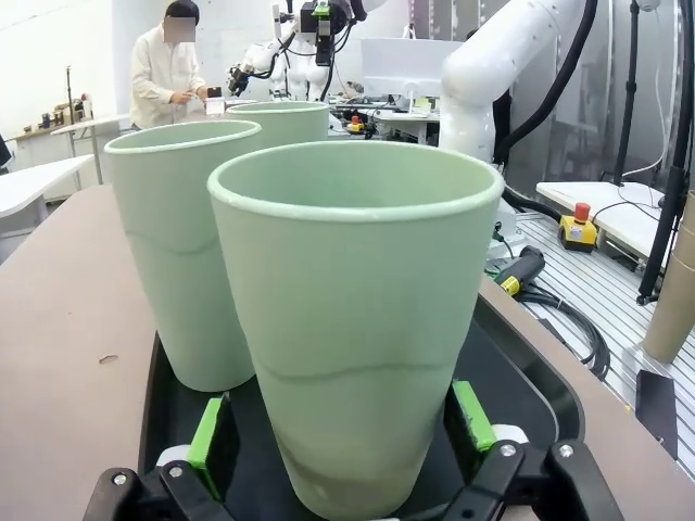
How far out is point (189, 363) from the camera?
22.0 cm

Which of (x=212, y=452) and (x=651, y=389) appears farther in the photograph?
(x=651, y=389)

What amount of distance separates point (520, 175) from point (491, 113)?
10.270 feet

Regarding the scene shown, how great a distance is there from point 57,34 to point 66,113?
0.983m

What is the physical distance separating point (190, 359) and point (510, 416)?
0.200 meters

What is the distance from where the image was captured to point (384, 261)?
0.085m

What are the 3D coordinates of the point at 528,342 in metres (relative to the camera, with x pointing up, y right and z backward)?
(-0.055, 0.138, -0.266)

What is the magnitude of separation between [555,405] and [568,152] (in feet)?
10.789

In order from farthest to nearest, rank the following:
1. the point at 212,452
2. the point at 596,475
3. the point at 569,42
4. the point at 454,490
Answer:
the point at 569,42
the point at 454,490
the point at 212,452
the point at 596,475

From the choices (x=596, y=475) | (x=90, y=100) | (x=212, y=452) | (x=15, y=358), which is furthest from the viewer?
(x=90, y=100)

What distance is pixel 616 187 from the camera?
1.014 meters

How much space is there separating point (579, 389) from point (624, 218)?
2.554 feet

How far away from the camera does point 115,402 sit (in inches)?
8.83

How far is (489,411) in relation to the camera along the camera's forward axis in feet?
0.740

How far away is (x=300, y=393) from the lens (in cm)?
11.3

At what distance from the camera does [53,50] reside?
2987 millimetres

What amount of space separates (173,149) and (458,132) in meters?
0.618

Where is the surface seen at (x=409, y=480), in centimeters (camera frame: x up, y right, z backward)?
(-9.4, 3.0, -15.4)

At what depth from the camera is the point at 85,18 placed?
2.675 m

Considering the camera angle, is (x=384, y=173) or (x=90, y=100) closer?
(x=384, y=173)

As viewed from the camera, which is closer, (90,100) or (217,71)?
(90,100)

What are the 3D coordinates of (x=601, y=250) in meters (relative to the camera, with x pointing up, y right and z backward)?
(0.041, 0.597, -0.772)

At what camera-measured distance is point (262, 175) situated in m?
0.123
